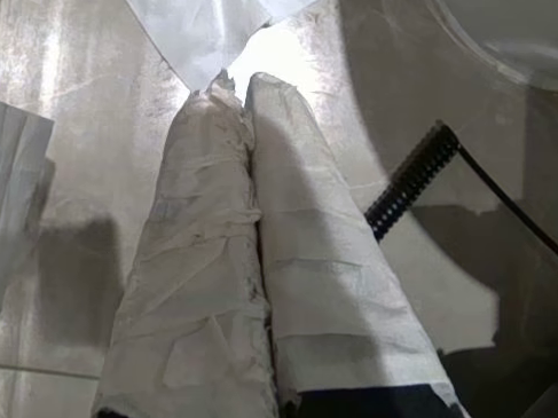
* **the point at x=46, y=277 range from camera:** 0.60 meters
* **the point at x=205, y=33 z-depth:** 0.61 meters
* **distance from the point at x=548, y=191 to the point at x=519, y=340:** 0.13 meters
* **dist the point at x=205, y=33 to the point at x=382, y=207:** 0.21 meters
